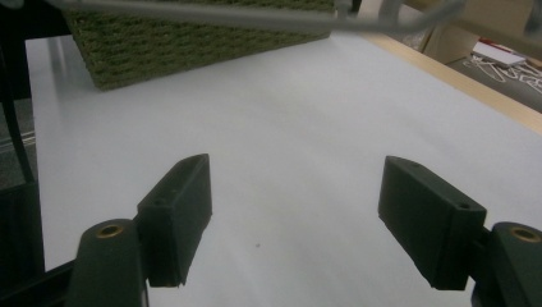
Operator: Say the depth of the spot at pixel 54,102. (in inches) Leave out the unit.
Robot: 12.8
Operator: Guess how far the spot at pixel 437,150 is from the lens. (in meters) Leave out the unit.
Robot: 0.302
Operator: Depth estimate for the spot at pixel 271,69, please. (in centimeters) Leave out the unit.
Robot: 39.9
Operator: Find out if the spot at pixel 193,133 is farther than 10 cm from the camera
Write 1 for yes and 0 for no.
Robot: 1
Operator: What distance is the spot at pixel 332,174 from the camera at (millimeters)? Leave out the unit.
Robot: 271
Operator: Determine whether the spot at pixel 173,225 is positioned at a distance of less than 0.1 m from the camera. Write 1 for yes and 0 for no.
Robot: 1
